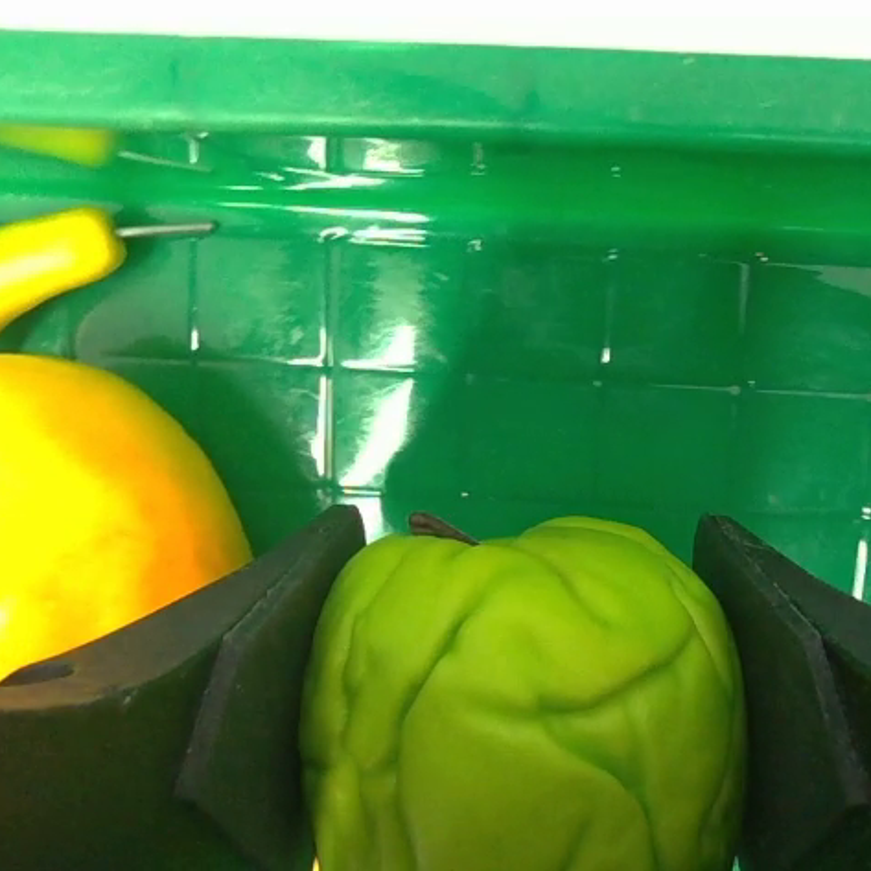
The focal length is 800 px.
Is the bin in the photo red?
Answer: No, it's green.
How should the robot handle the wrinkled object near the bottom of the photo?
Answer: Grip it evenly from both sides with just enough force to keep it from slipping.
How big is the gap between the gripper tips and the wrinkled green lime located at (525, 696)? Answer in a sentence.
Answer: Measured at the fingertips, my distance to the wrinkled green lime located at (525, 696) is 0.06 m.
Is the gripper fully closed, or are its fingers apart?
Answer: Its fingers are apart, with a green object between them.
